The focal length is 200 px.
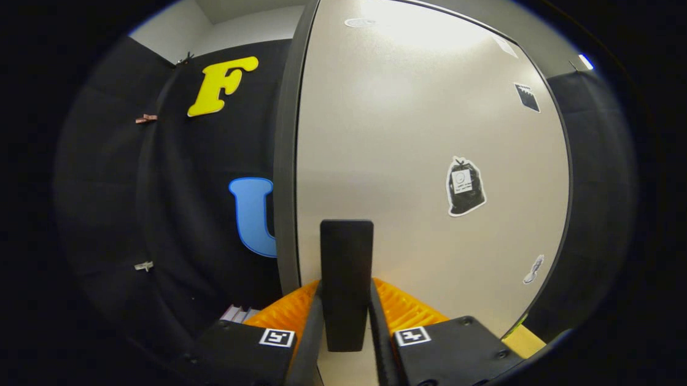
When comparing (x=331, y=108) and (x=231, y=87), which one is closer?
(x=331, y=108)

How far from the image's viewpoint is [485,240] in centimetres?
14.5

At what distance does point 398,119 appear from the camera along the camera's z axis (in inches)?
5.56

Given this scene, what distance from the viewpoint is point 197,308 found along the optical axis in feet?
1.757

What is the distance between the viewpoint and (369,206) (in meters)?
0.144

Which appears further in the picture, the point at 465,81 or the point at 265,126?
the point at 265,126

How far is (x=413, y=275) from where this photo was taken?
14.6 cm

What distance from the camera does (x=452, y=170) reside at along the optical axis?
0.142m

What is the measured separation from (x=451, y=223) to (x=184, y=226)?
768 millimetres

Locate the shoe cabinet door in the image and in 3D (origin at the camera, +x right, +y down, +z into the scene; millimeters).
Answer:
[416, 126], at (56, -59, 141)

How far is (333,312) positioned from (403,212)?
9.5 cm

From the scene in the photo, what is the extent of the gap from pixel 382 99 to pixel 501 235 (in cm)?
17.8

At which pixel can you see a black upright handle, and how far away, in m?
(346, 248), 0.110 m

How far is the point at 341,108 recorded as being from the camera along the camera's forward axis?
14.1 centimetres

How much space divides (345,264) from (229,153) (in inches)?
24.92

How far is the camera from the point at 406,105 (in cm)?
14.1

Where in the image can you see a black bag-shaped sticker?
(465, 185)

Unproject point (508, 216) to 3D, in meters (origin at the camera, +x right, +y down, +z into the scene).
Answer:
(0.157, 0.026, 0.144)

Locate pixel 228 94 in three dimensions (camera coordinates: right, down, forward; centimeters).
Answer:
(-42.9, -41.8, 57.0)
